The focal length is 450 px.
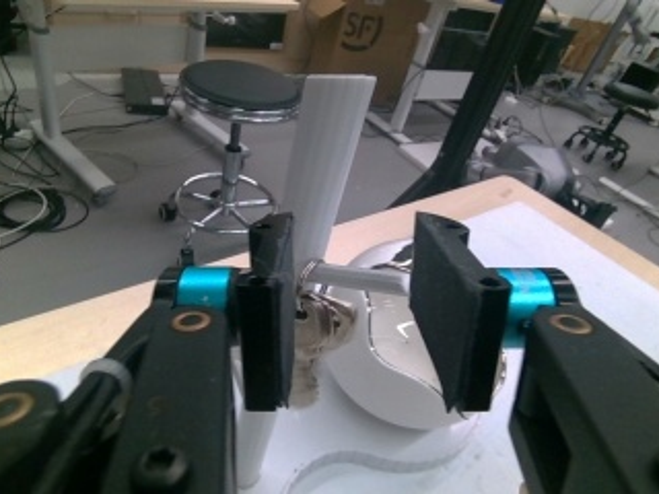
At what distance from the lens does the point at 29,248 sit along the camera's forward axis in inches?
48.53

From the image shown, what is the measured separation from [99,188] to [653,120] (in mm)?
4160

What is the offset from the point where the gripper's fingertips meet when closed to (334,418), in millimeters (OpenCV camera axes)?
(-2, 114, 202)

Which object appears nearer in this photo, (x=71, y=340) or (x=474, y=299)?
(x=474, y=299)

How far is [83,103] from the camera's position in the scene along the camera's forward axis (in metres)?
1.938

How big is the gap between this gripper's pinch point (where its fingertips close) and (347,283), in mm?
40

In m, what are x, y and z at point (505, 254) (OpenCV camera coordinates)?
(0.222, 0.009, 0.570)

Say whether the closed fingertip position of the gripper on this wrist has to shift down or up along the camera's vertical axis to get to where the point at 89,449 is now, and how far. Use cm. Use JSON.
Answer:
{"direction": "down", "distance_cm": 1.9}

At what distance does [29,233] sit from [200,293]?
1.460m

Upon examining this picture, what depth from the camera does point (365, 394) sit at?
28.8 centimetres

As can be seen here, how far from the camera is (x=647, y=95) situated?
9.332 ft

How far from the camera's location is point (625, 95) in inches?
113.58

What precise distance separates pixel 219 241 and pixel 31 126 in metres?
0.860

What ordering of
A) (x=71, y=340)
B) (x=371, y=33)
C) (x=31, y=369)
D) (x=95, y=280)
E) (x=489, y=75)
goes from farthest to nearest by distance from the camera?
(x=371, y=33) → (x=489, y=75) → (x=95, y=280) → (x=71, y=340) → (x=31, y=369)

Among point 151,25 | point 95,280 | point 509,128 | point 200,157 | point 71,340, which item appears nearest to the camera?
point 71,340

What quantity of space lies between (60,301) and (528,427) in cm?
128.0

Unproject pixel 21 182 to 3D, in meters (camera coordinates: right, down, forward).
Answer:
(-1.010, -0.213, 1.425)

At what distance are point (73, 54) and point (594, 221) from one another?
8.127ft

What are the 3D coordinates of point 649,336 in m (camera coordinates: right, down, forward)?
(0.360, 0.101, 0.511)

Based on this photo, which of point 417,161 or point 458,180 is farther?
point 417,161

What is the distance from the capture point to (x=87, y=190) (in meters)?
1.473

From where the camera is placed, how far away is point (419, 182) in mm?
1670

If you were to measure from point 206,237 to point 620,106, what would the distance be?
2896mm

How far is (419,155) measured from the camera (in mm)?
2334

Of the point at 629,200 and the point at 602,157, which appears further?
the point at 602,157

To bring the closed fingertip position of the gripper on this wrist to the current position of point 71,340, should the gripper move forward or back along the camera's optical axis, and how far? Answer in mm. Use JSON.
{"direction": "forward", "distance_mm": 231}

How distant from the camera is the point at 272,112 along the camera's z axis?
3.712 ft
